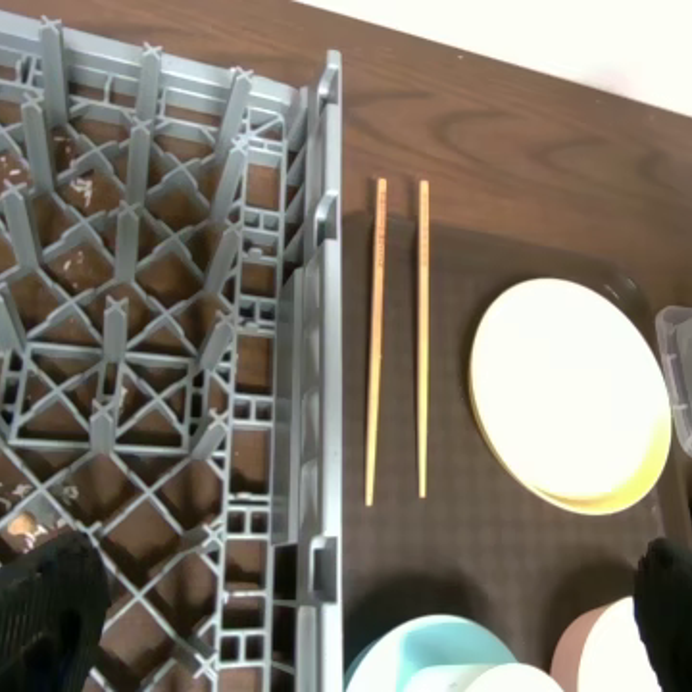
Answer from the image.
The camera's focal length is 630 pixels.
The side offset from the fingertips to the big grey plastic dish rack at x=183, y=156 works out to 5.1in to the left.
The gap from the gripper tips to the light blue bowl at x=435, y=641 is around 11.3in.
The axial distance from the jaws to the big grey plastic dish rack at x=183, y=156 is 14.7in.
